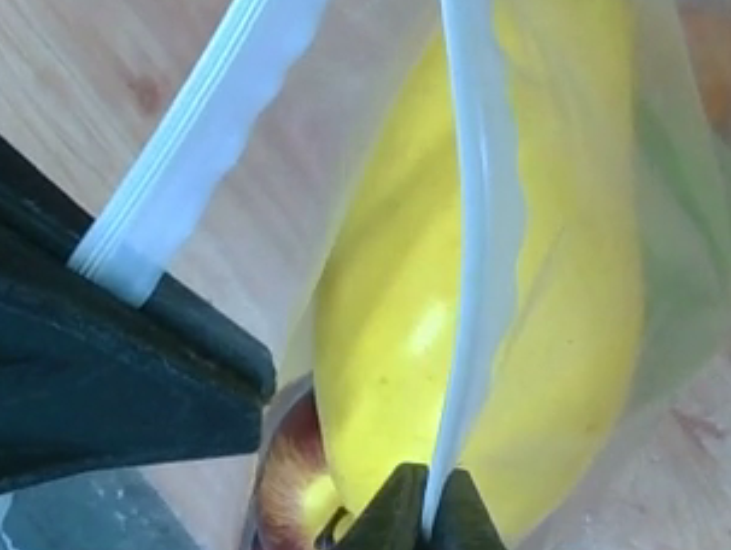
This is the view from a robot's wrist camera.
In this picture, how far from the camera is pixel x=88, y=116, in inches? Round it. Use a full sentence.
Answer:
From where the picture was taken, pixel x=88, y=116 is about 17 in away.
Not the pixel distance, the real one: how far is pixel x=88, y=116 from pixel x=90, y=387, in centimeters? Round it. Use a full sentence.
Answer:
The straight-line distance between pixel x=88, y=116 and pixel x=90, y=387 is 30 cm.
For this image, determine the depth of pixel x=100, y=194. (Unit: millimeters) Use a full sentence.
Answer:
Measured from the camera, pixel x=100, y=194 is 423 mm away.
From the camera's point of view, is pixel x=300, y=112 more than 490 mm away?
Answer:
No.
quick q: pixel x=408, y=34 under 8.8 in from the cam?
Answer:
No.
